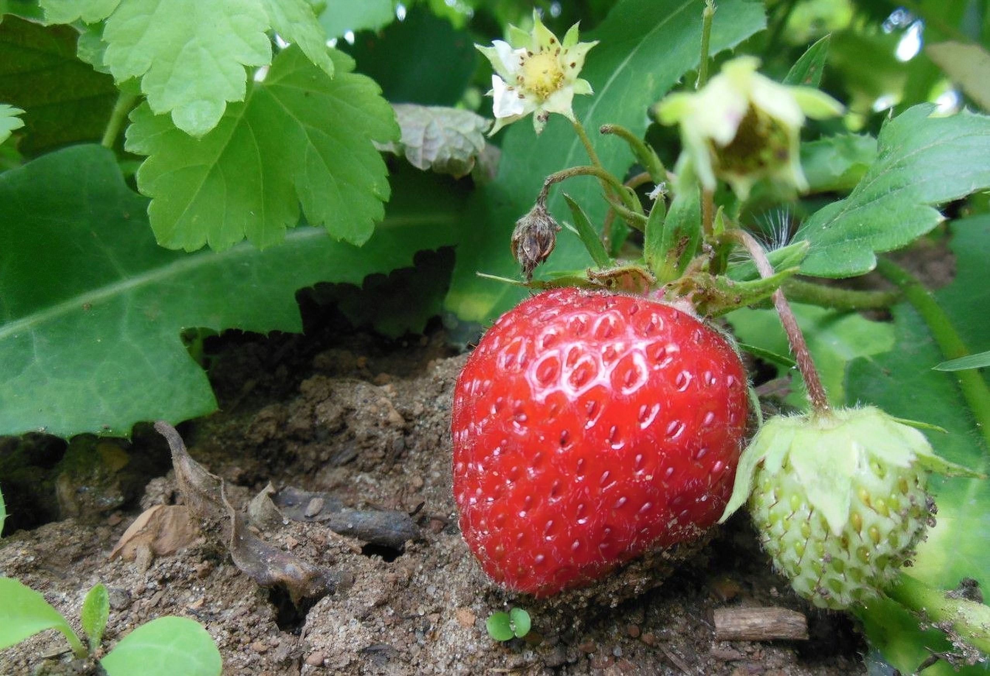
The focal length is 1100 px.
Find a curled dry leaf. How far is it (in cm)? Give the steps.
Pixel: (239, 536)
Edge pixels: (155, 427), (321, 597)
Span in the image = sqrt((321 - 155)^2 + (597 - 427)^2) = 238 px
True span: about 2.8 cm
Distance = focal length * true span / span in the image = 1100 * 2.8 / 238 = 12.9 cm
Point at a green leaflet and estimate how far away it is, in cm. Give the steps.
Pixel: (271, 161)
Edge pixels: (145, 193), (396, 126)
Span in the image = sqrt((396 - 145)^2 + (193 - 126)^2) = 260 px
True span: about 3.6 cm
Distance = focal length * true span / span in the image = 1100 * 3.6 / 260 = 15.2 cm
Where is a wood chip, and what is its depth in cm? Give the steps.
Pixel: (759, 623)
Edge pixels: (715, 623), (807, 625)
Span in the image = sqrt((807 - 715)^2 + (625 - 623)^2) = 92 px
True span: about 1.0 cm
Distance = focal length * true span / span in the image = 1100 * 1.0 / 92 = 12.0 cm
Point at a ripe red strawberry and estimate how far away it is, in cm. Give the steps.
Pixel: (591, 436)
Edge pixels: (472, 549), (713, 330)
Span in the image = sqrt((713 - 472)^2 + (549 - 330)^2) = 326 px
True span: about 3.6 cm
Distance = focal length * true span / span in the image = 1100 * 3.6 / 326 = 12.1 cm
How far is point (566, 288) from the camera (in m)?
0.131
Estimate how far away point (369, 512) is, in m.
0.140
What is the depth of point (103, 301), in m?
0.156
